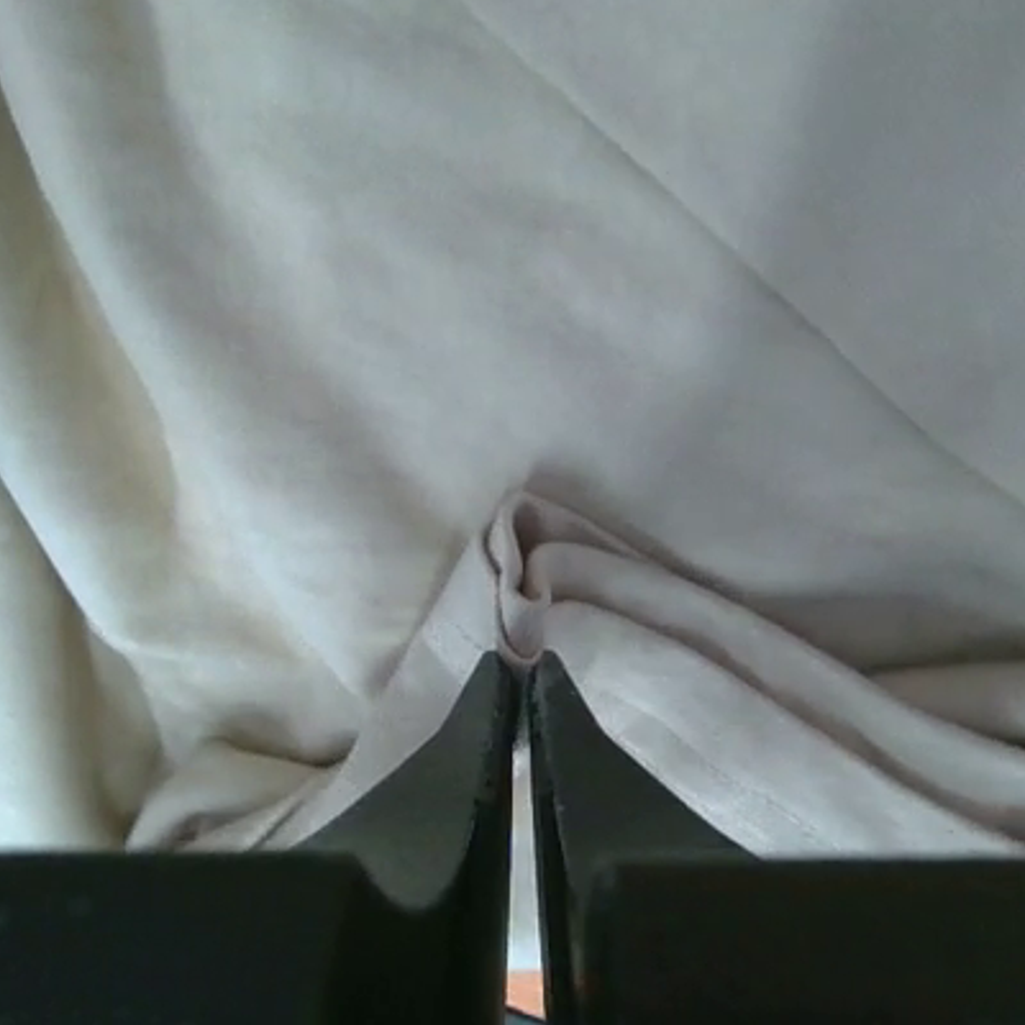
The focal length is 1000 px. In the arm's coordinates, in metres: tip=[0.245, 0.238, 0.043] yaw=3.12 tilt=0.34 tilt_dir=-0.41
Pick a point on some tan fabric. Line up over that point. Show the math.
Tan fabric: at (898, 275)
Spot straight below the gripper: (567, 575)
Error right in the image ≈ 0.040 m
Error up in the image ≈ 0.059 m
Image right, in the arm's axes = (cos(yaw), sin(yaw)) = (cos(3.12), sin(3.12)) = (-1.000, 0.022)
Image up, in the arm's axes = (-sin(yaw), cos(yaw)) = (-0.022, -1.000)
Move = error right * image right + error up * image up = 0.040 * (-1.000, 0.022) + 0.059 * (-0.022, -1.000) = (-0.041, -0.058) m
Target = tip + move = (0.245, 0.238) + (-0.041, -0.058) = (0.204, 0.180) m
Length of the move = sqrt((-0.041)^2 + (-0.058)^2) = 0.071 m
Lined up to begin with (within 0.02 m)? 0.071 >= 0.02, so no
